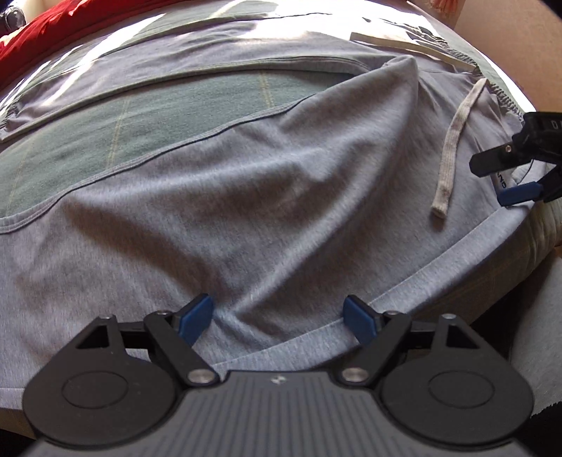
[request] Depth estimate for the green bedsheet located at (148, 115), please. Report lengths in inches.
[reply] 8.8 inches
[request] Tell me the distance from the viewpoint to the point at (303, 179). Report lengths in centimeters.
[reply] 17.3 centimeters
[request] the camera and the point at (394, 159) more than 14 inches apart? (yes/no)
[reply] No
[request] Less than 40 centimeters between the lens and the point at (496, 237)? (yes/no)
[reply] Yes
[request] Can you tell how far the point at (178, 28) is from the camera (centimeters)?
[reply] 32.3 centimeters
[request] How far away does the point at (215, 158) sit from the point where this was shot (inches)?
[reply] 7.7 inches
